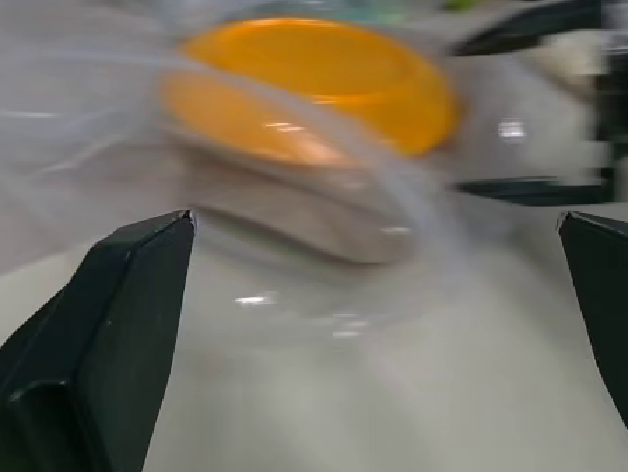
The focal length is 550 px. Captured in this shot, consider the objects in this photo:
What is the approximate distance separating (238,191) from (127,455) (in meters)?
0.211

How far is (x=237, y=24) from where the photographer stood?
369 millimetres

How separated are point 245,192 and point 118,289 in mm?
208

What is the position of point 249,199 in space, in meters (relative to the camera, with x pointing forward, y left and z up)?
(0.276, 0.032, 0.019)

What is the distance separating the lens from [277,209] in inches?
10.71

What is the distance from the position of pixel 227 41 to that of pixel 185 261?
0.939 feet

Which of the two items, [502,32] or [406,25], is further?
[406,25]

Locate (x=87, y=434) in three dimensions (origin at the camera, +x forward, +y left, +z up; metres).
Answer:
(0.064, 0.025, -0.022)

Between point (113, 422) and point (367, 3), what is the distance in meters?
0.508

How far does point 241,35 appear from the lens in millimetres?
359

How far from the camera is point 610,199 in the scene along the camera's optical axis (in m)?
0.260

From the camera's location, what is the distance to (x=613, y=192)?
0.257 metres

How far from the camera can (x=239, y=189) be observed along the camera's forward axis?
0.277 meters

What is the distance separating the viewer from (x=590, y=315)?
3.66 inches

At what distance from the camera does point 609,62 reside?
0.229 metres

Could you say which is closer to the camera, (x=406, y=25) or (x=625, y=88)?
(x=625, y=88)

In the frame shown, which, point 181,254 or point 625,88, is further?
point 625,88
